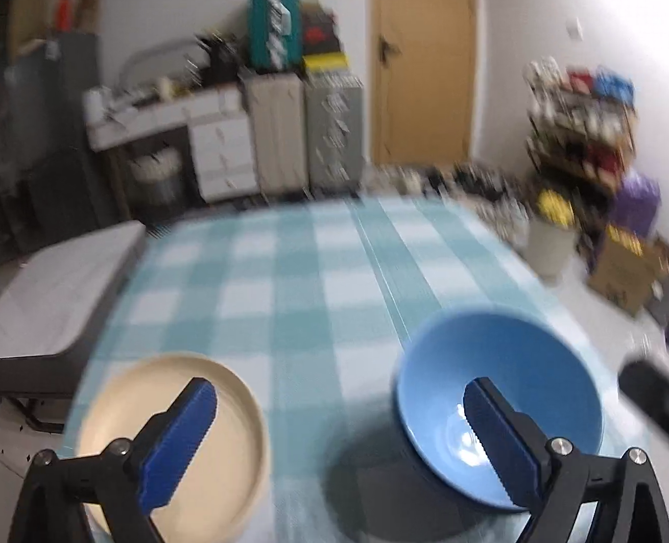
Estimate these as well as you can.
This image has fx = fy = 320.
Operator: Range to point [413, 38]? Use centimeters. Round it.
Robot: 183
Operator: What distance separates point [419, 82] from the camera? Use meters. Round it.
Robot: 2.05
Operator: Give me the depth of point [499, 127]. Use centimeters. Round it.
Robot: 207
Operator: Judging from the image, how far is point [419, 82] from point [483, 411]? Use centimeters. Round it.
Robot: 255
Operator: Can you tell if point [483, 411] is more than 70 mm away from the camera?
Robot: yes
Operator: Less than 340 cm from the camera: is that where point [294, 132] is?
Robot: yes
